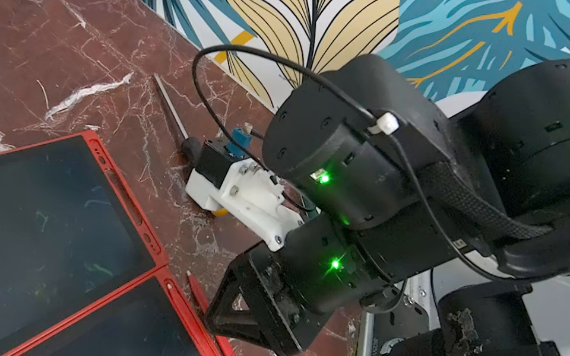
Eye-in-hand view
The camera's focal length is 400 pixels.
which is deeper the surface at [296, 146] or the surface at [57, 13]
Answer in a sentence.
I think the surface at [57, 13].
which is deeper the surface at [106, 21] or the surface at [111, 143]
Answer in a sentence.
I think the surface at [106, 21].
which is deeper the surface at [53, 99] or the surface at [133, 107]
Answer in a sentence.
I think the surface at [133, 107].
Is the surface at [75, 41] nearer than 740 millimetres to the camera or not? True or false?
true
Work out how far the surface at [106, 21] is from the surface at [296, 146]. Tell me briefly.
Somewhere around 380 millimetres.
What is the Euclidean distance between the surface at [57, 13] and the surface at [111, 143]? Tell me briefly.
roughly 176 millimetres
